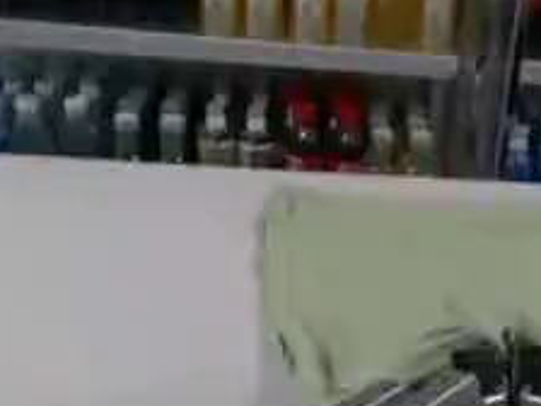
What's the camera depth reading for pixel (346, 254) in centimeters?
Its depth is about 55.9cm.
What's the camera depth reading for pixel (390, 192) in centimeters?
Its depth is about 65.8cm.
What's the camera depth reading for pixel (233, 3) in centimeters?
Its depth is about 133.6cm.
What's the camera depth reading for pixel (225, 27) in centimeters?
Its depth is about 135.2cm.
